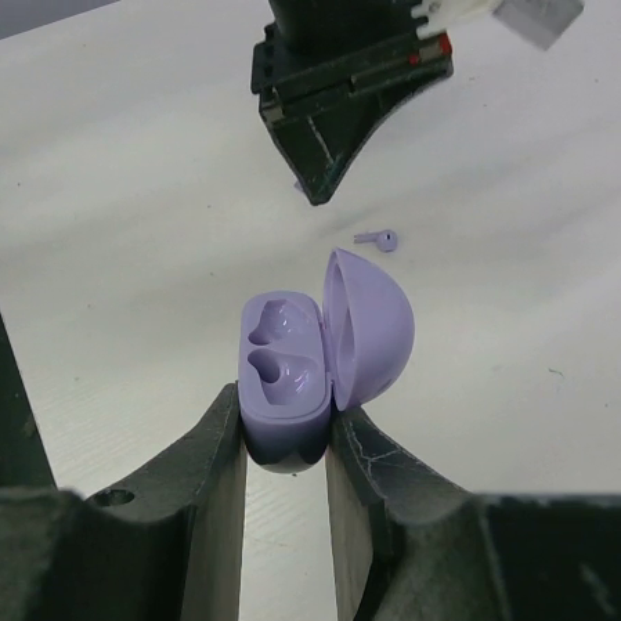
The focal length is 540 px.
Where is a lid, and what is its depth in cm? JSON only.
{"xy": [368, 311], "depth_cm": 11.4}
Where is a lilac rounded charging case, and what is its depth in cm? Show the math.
Pixel: (310, 363)
Edge pixels: (243, 422), (385, 274)
Span in pixels = sqrt((385 - 243)^2 + (422 - 274)^2) = 205 px
Real span: about 4.5 cm
Depth = focal length * real span / span in pixels = 540 * 4.5 / 205 = 11.9 cm
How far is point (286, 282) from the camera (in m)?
0.391
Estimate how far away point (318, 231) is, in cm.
41.4
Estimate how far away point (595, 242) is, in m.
0.398
